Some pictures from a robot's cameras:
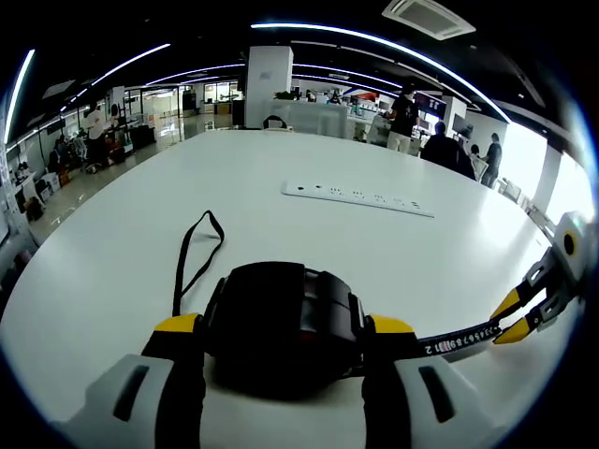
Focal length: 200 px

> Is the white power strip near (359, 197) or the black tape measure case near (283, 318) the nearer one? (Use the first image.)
the black tape measure case
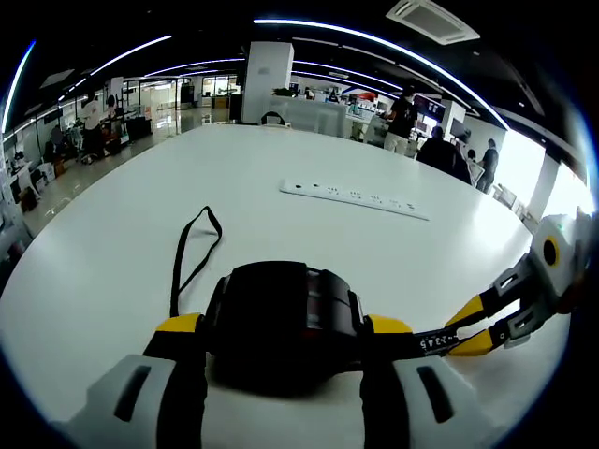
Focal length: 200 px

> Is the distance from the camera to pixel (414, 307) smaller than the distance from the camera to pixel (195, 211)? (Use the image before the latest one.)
yes
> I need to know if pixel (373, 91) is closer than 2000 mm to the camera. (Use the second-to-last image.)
no
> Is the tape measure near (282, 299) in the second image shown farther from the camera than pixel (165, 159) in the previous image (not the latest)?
no
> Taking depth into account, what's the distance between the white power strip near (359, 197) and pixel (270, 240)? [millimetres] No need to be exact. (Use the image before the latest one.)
188 mm
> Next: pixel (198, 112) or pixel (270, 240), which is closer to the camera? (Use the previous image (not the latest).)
pixel (270, 240)
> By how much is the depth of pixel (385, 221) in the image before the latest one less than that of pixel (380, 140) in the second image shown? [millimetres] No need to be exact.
2195 mm
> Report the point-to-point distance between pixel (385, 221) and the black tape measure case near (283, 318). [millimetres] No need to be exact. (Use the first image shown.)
260 mm
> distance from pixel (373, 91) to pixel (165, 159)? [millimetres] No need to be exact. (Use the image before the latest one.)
6560 mm
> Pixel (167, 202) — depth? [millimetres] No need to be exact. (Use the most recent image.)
255 mm
